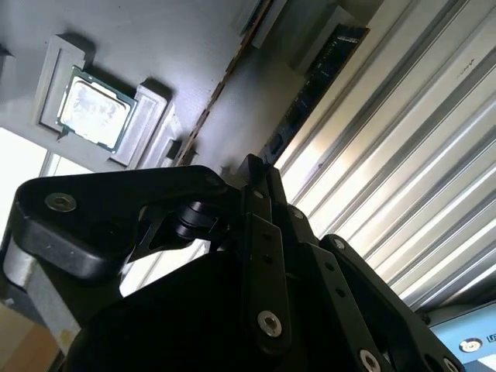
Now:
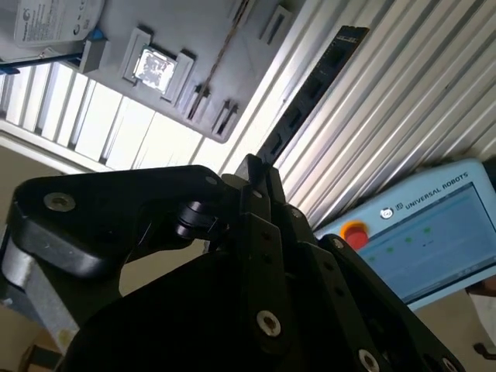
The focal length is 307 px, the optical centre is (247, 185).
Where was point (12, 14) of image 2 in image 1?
out of view
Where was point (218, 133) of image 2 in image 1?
hidden
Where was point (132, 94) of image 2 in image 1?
[61, 149]
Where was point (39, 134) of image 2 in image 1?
out of view
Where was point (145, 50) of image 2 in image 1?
[76, 79]
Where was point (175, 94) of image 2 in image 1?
[135, 154]
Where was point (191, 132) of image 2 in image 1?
hidden
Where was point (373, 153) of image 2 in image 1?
[452, 249]
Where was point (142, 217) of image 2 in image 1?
on the gripper
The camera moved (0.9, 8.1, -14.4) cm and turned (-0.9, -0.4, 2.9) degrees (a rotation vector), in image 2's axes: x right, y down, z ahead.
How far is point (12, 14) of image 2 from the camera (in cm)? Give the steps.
In image 1: out of view, so can't triangulate
Depth by eye ≈ 19.1 cm
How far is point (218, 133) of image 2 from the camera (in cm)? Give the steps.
In image 1: hidden, so can't triangulate
Depth by eye ≈ 34.5 cm
